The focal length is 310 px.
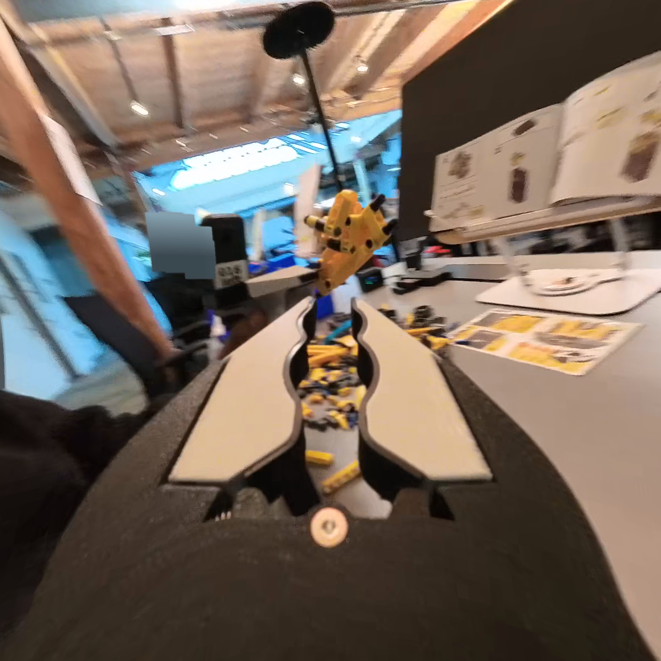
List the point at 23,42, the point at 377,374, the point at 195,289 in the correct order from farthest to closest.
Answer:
1. the point at 23,42
2. the point at 195,289
3. the point at 377,374

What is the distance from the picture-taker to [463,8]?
4.586 m

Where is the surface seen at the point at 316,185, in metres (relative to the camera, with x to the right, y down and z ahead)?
(-0.063, -0.697, 1.500)

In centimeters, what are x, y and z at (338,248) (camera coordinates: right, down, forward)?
(0.6, -5.0, 19.2)

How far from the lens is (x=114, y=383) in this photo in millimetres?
3798

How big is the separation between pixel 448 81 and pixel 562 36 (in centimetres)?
16.5

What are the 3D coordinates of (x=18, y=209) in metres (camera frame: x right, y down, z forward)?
(-4.828, -1.874, 4.966)

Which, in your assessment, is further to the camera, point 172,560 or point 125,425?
point 125,425

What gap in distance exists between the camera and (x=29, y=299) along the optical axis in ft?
14.712

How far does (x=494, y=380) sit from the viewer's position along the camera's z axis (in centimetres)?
34.0

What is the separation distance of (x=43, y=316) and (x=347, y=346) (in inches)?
227.62

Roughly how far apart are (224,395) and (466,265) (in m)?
0.867

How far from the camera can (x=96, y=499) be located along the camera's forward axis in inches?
2.39

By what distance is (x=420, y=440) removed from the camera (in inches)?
2.79

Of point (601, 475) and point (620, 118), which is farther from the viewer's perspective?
point (620, 118)

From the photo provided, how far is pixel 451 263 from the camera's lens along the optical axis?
35.42 inches

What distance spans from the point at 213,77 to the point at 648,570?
615.1 centimetres

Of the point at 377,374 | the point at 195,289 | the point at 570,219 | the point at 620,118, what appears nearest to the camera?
the point at 377,374

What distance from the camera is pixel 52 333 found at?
4604 millimetres

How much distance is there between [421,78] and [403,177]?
0.521 feet

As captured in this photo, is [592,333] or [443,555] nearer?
[443,555]

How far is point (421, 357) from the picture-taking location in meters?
0.097

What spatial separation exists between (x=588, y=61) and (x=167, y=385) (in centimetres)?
162.8
